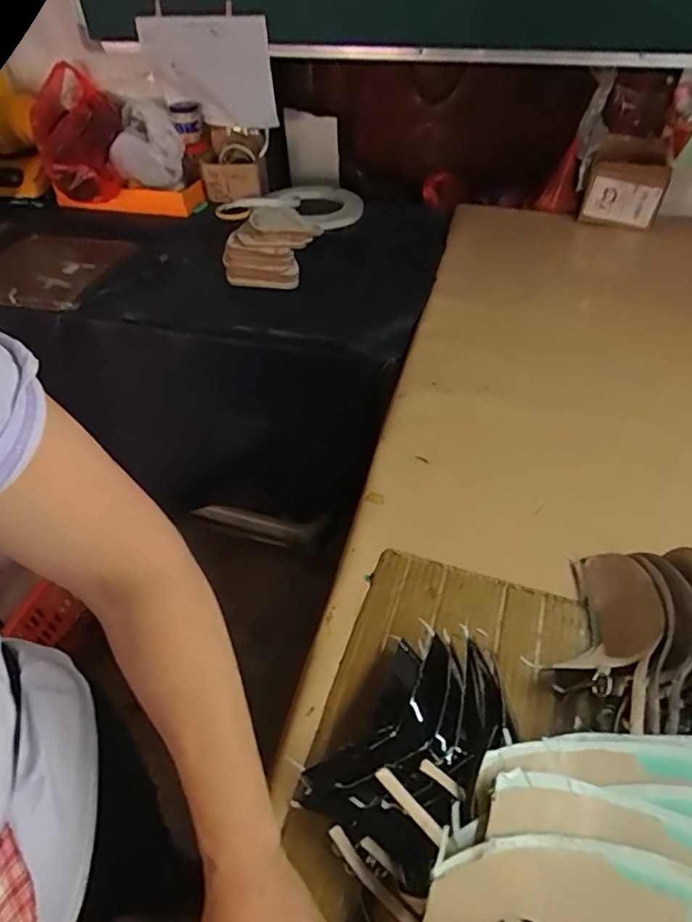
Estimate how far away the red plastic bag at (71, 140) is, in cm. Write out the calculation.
Endpoints: (74, 64), (78, 202)
Real size ≈ 31.0 cm
Size in pixels = √((78 - 74)² + (202 - 64)²) = 138 px
Focal length ≈ 560 px
Distance from the camera = focal length × real size / size in pixels = 560 × 31.0 / 138 = 125.8 cm
